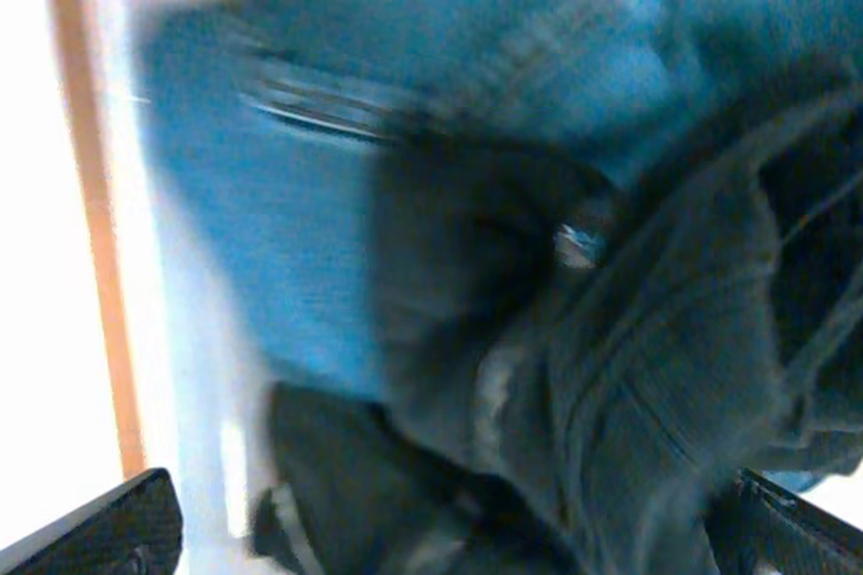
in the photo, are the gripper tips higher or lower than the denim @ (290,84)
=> lower
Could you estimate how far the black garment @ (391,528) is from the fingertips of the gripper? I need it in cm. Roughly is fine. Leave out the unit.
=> 14
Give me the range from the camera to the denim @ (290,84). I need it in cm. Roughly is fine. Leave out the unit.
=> 18
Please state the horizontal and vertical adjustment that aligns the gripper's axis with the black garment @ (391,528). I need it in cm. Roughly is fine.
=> left by 2 and down by 11
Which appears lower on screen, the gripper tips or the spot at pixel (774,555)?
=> the spot at pixel (774,555)
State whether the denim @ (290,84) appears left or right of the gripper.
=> left
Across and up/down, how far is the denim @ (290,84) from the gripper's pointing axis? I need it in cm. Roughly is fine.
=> left by 5 and up by 6
